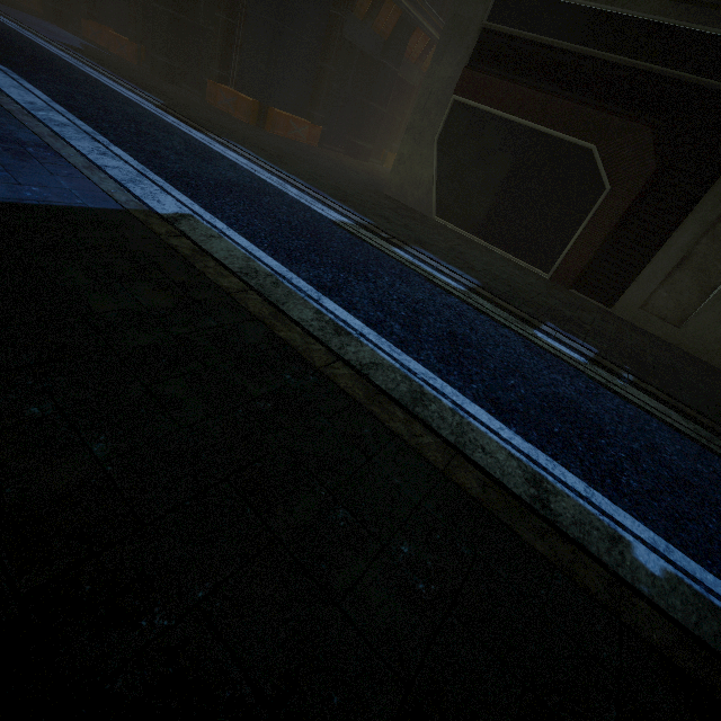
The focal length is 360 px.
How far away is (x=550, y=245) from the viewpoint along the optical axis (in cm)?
1021

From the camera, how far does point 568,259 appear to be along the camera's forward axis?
10008mm

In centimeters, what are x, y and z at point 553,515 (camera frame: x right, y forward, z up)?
(142, 265, -114)

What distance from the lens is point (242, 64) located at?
14.8 meters

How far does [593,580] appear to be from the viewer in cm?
223

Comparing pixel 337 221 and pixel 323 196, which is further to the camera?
pixel 323 196

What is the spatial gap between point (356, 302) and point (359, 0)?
16.7 m

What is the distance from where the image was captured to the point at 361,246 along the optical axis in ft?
21.2

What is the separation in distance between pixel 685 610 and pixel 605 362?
4415 millimetres

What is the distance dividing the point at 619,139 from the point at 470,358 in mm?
8601

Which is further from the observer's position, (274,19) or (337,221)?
(274,19)

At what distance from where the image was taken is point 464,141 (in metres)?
10.8

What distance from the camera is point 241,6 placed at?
14.1 m

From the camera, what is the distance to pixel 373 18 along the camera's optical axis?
15188 mm

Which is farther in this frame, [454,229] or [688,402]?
[454,229]

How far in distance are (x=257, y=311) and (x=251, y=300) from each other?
204 mm

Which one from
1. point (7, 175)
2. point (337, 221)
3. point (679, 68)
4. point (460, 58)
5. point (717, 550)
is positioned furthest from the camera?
point (460, 58)

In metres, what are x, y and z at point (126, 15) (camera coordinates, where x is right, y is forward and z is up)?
(-11.86, 18.30, 17.52)

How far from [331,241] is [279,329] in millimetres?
3275

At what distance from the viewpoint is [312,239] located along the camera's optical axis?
19.0ft

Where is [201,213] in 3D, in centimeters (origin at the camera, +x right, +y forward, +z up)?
(-219, 495, 202)

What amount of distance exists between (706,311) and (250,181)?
10.9 metres

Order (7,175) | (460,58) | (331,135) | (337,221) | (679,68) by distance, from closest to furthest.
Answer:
1. (7,175)
2. (337,221)
3. (679,68)
4. (460,58)
5. (331,135)
